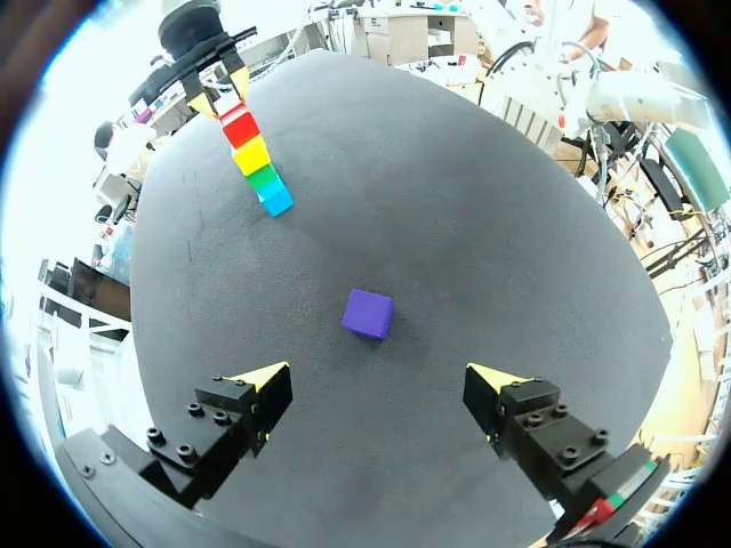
Query: Where would the red cube located at <240, 126> land, bottom or top, once the image is given a quarter-turn clockwise?
Result: top
Query: To swap the purple cube located at <369, 311> and the yellow cube located at <249, 156>, which way should someone at the camera slide the purple cube located at <369, 311>, left or right?
Result: left
Query: For the quickest grab of the red cube located at <240, 126>, should the gripper parked at the right or left edge of the picture be used?
Result: left
